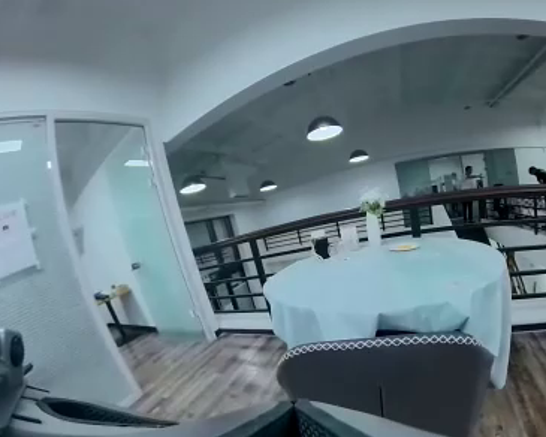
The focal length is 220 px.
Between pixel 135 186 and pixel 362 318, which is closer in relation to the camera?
pixel 362 318

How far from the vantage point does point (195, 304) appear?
2.14m

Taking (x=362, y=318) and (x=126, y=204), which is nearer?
(x=362, y=318)

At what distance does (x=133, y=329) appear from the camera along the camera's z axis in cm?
300.7

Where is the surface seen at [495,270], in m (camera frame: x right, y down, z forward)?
(0.656, 0.104, 0.482)

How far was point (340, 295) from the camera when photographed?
60.3cm

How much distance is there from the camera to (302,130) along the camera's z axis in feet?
19.01

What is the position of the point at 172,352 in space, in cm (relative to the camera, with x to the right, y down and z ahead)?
(-113.0, 136.7, 205.9)

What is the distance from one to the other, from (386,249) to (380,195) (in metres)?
0.29

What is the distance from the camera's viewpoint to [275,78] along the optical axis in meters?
1.79

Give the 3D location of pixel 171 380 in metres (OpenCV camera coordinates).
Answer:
(-0.924, 1.317, 1.530)

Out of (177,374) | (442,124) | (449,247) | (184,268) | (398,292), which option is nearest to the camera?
(398,292)

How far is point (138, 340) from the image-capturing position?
268.1cm

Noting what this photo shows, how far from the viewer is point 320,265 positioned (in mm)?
1032

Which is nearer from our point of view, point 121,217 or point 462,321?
point 462,321

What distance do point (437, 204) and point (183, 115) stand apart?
2279 millimetres

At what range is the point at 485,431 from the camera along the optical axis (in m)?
0.41

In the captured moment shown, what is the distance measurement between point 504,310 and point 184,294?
2453 millimetres

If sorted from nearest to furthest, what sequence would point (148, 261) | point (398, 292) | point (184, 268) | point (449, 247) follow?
point (398, 292) < point (449, 247) < point (184, 268) < point (148, 261)

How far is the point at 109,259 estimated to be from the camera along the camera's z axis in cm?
292.6

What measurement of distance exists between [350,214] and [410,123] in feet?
16.93

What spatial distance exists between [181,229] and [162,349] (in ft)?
4.63

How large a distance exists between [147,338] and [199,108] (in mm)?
2882
